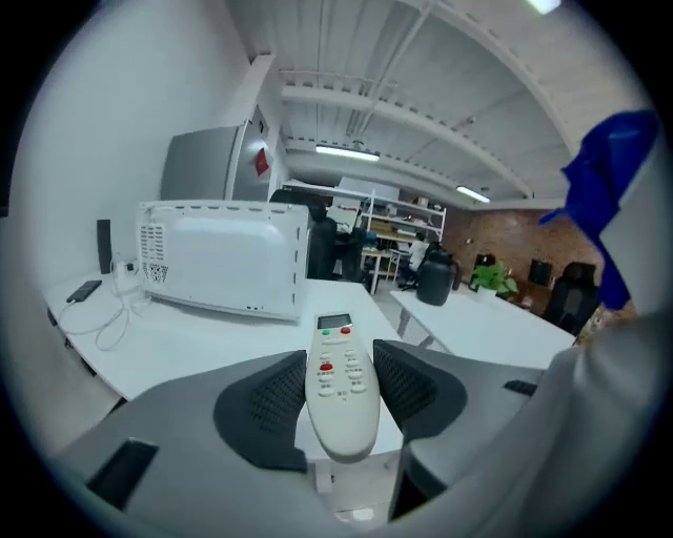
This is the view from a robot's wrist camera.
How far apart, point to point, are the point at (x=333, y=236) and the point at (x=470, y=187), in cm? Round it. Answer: approximately 485 cm
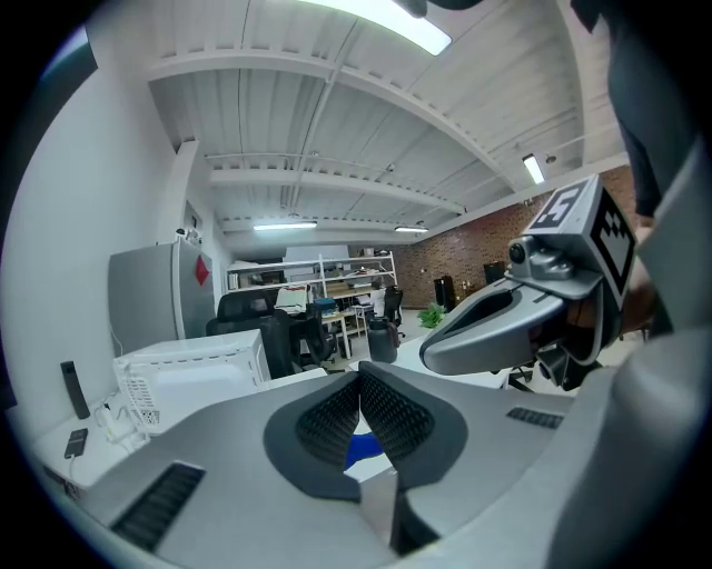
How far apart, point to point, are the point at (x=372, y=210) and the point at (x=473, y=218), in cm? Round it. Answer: approximately 283 cm
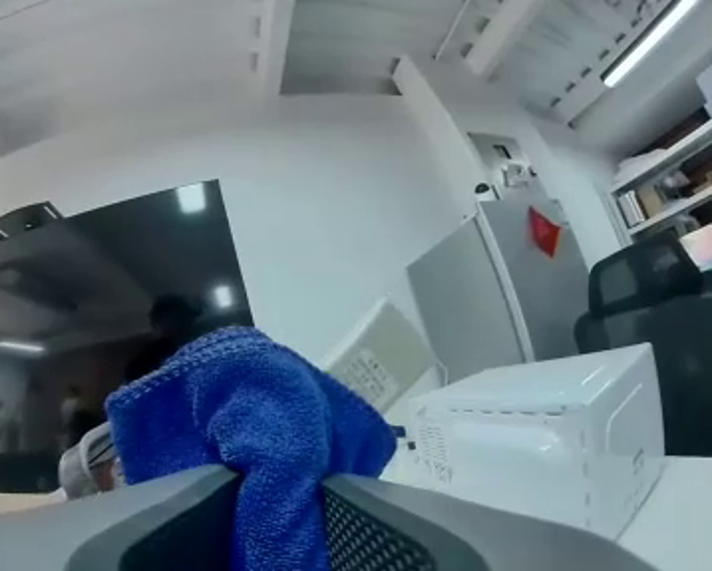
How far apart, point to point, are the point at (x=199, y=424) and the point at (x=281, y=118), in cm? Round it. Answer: approximately 181 cm
